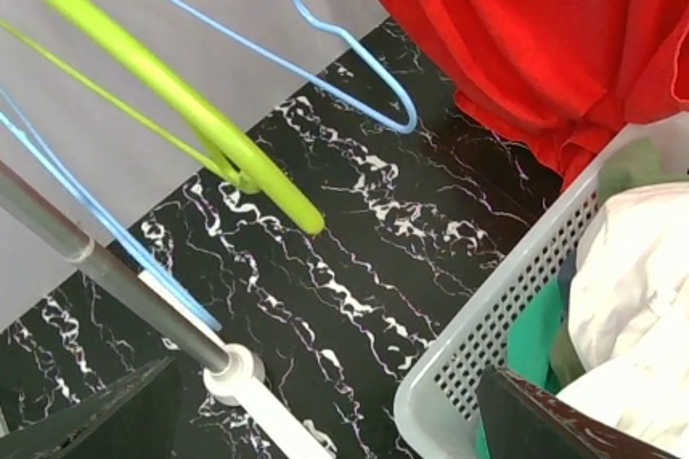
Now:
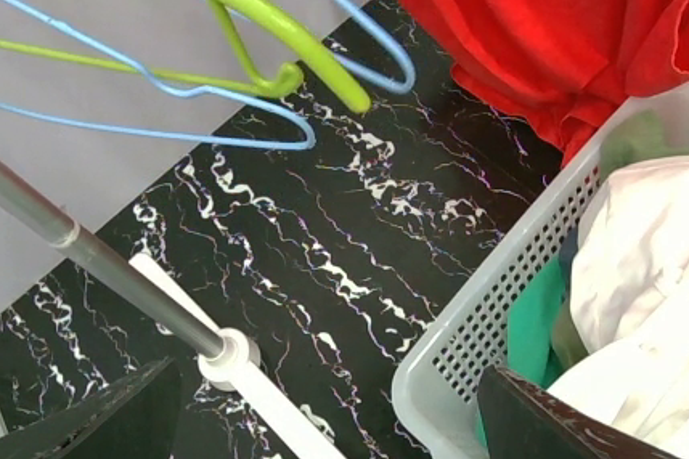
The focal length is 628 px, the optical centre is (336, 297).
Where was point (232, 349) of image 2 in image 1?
[236, 364]
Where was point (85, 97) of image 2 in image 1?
[99, 116]
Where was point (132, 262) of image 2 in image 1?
[141, 276]
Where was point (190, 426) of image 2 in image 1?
[194, 440]
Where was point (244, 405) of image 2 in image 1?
[248, 419]
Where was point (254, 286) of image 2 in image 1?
[259, 303]
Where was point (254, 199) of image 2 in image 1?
[260, 218]
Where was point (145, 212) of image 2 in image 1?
[153, 229]
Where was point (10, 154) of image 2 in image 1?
[24, 171]
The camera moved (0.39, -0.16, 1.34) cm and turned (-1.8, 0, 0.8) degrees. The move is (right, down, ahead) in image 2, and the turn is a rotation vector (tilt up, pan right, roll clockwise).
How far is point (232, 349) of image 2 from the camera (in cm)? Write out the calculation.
Match in image 1: (236, 364)
Lens distortion: small
Corrected for the turn = (236, 364) rotated by (1.8, 0, -0.8) degrees = (237, 345)
Shift in x = 237 - 232 = 5 px, too small to triangulate
Estimated depth: about 60.8 cm
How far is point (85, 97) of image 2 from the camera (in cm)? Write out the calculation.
Match in image 1: (99, 116)
Lens distortion: small
Corrected for the turn = (99, 116) rotated by (1.8, 0, -0.8) degrees = (94, 98)
Shift in x = 94 - 85 = 9 px, too small to triangulate
Estimated depth: about 66.9 cm
